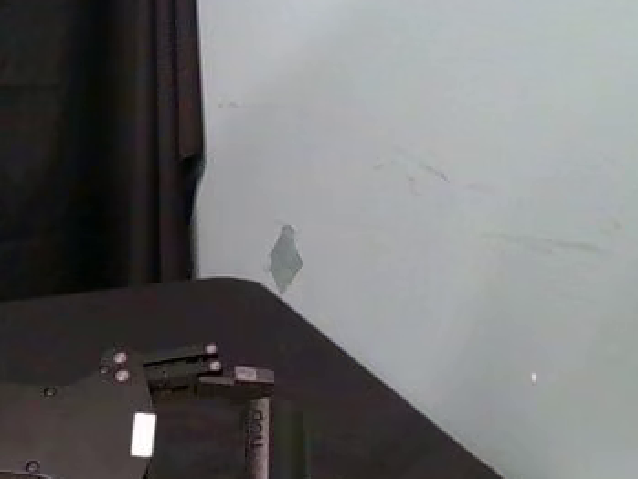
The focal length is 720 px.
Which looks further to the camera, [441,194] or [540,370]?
[441,194]

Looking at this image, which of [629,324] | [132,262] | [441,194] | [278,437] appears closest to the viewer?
[278,437]

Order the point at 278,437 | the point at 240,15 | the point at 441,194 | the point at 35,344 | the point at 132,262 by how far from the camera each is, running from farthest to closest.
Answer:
the point at 132,262, the point at 240,15, the point at 35,344, the point at 441,194, the point at 278,437

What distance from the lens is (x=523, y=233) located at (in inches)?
17.71

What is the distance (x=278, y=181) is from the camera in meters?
0.740

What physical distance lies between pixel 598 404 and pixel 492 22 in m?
0.242

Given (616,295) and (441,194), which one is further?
(441,194)

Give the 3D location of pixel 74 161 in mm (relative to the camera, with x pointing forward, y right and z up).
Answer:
(1045, -364, 116)

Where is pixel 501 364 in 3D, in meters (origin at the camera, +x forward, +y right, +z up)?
(0.470, 0.116, -0.081)

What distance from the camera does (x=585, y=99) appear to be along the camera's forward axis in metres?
0.411

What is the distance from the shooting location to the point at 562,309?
0.428 meters

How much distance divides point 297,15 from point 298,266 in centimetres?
23.8

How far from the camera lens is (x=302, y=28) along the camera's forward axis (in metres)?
0.681

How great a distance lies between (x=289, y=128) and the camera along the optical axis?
71.4 centimetres

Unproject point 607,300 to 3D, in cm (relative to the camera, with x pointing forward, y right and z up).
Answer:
(40.3, 15.5, -3.4)

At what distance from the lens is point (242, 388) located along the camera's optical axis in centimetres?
39.6

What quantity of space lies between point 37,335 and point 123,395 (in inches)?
12.16

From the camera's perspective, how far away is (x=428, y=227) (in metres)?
0.533

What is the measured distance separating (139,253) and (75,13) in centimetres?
34.4

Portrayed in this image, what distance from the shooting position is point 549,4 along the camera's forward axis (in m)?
0.436

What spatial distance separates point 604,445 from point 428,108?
25.3 cm

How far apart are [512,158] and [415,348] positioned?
0.544ft

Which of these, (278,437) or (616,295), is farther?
(616,295)
